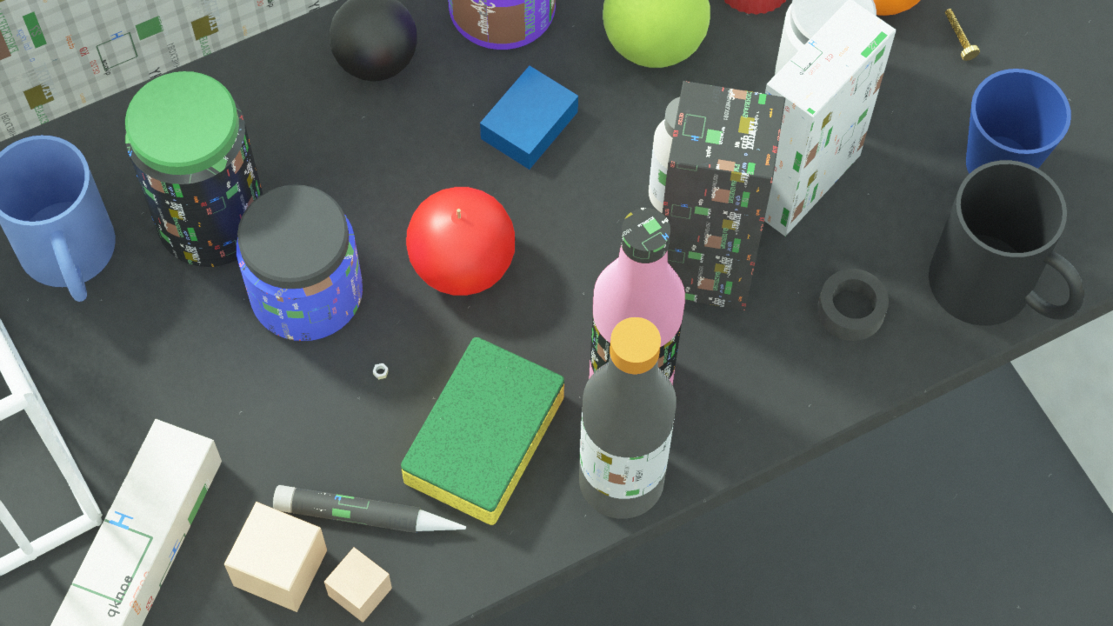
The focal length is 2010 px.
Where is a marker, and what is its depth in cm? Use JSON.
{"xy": [358, 510], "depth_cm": 138.0}
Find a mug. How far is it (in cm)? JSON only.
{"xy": [1005, 223], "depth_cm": 146.8}
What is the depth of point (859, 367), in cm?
144.8
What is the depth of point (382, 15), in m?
1.498
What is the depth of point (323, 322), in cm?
142.8
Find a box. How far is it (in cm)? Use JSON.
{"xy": [825, 109], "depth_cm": 135.4}
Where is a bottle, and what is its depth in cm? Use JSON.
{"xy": [627, 424], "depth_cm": 126.0}
